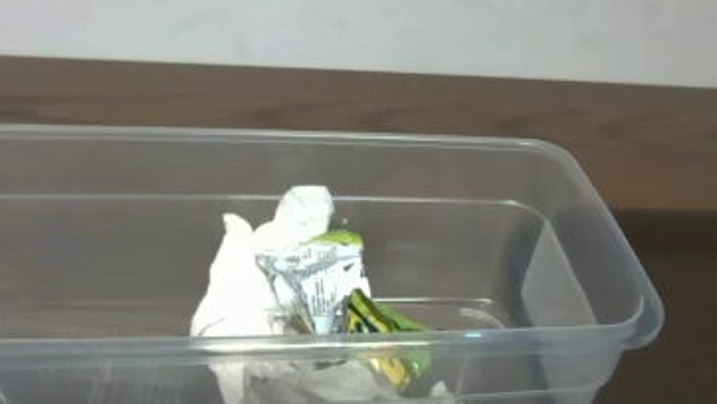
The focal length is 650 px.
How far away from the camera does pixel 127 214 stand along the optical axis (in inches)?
12.29

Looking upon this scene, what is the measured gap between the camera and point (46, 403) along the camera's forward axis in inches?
8.04

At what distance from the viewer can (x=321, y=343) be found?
19.3 centimetres

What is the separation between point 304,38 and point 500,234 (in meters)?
0.336

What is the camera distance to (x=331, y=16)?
0.586 meters

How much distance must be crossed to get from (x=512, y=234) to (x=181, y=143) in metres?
0.165

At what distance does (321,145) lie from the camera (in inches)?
11.76

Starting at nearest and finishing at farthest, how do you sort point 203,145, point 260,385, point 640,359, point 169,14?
point 260,385
point 203,145
point 640,359
point 169,14

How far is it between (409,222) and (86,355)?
0.570 ft

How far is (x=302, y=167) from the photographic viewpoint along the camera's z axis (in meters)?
0.303

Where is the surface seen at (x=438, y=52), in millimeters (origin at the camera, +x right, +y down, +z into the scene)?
(76, -139, 604)

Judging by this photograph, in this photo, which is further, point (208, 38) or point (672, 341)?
point (208, 38)

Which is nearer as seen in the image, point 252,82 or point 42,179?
point 42,179

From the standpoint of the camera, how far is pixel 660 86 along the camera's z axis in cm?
62.8

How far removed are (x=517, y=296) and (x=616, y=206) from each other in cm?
14.7

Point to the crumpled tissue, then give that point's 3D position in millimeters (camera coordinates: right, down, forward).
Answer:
(313, 377), at (-14, 57, 210)

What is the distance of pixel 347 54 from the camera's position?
604mm

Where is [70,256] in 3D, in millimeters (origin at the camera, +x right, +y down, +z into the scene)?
(-138, 27, 323)

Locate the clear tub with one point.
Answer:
[579, 230]
